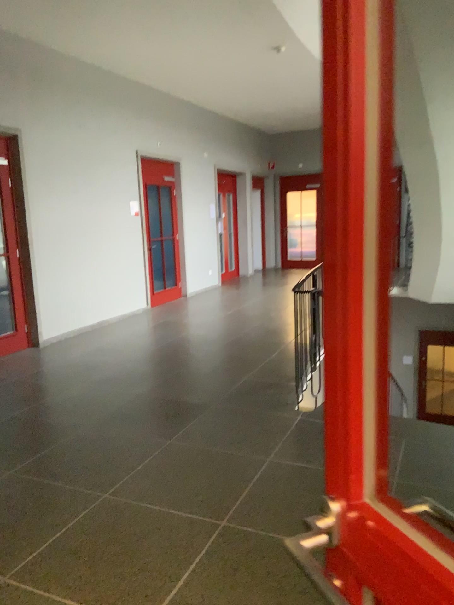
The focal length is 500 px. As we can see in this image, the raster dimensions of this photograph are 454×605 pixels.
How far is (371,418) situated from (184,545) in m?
1.90

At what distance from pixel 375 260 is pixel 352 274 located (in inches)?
1.5

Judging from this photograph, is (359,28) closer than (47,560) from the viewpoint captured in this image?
Yes

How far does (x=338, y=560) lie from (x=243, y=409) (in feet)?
10.4

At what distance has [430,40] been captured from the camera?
3.86 meters

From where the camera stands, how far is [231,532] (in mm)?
2320

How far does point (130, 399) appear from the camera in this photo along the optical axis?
4.07 meters

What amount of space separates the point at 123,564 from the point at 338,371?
1942mm

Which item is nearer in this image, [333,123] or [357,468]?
[333,123]

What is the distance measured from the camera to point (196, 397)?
13.4ft

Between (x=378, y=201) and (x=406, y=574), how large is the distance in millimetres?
403

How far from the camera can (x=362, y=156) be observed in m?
0.55

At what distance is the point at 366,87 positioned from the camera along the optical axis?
21.4 inches

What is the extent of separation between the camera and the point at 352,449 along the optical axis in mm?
590

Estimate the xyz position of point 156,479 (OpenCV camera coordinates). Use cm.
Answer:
(-39, 103, 281)

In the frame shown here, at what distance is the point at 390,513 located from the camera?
2.00ft

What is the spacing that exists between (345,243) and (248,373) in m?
4.18

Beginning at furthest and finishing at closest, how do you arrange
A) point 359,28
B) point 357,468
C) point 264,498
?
point 264,498
point 357,468
point 359,28

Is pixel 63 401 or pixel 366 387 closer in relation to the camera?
pixel 366 387

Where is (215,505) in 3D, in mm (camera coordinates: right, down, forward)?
(-55, 1064, 2539)

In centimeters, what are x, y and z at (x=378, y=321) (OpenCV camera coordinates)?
(18, 3, 61)

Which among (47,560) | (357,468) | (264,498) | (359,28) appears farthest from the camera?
(264,498)

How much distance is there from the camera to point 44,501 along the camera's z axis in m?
2.63
